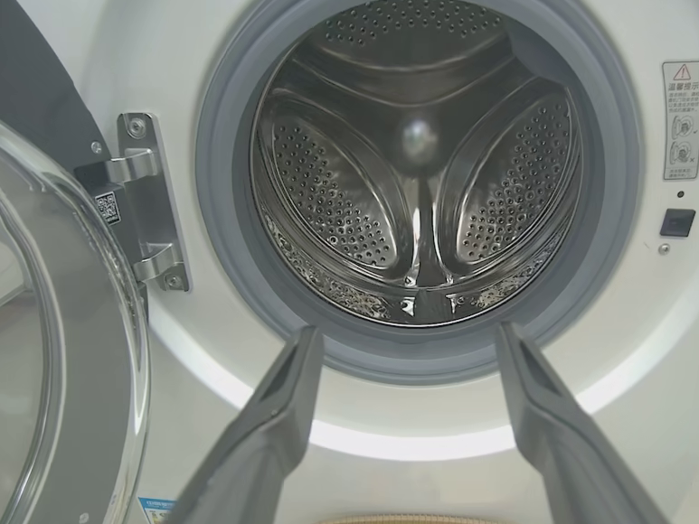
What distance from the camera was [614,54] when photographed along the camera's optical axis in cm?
28.6

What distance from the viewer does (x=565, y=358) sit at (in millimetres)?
373

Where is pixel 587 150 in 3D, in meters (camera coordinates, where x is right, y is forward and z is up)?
(0.175, 0.313, 0.083)

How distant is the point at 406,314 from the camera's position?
40.3cm

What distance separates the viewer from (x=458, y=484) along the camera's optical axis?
0.456m

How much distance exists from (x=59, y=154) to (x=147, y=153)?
0.233ft

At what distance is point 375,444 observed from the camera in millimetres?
459

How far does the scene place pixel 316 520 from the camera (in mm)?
502

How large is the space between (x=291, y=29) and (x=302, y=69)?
6.2 centimetres

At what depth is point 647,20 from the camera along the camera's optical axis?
27.1 cm

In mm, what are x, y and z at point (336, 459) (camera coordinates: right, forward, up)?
(-13, 462, -210)

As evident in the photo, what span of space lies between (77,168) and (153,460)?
30.8 centimetres

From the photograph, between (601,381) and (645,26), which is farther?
(601,381)

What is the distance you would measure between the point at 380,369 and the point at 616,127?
282 mm

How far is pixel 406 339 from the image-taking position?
16.38 inches

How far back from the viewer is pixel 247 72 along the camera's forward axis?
1.014 ft

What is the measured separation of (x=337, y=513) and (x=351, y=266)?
29.6 centimetres

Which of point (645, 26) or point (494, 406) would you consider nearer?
point (645, 26)

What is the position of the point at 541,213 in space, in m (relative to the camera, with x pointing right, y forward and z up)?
(0.156, 0.348, 0.040)

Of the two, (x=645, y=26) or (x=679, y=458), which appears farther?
(x=679, y=458)

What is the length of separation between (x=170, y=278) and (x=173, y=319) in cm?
4.2
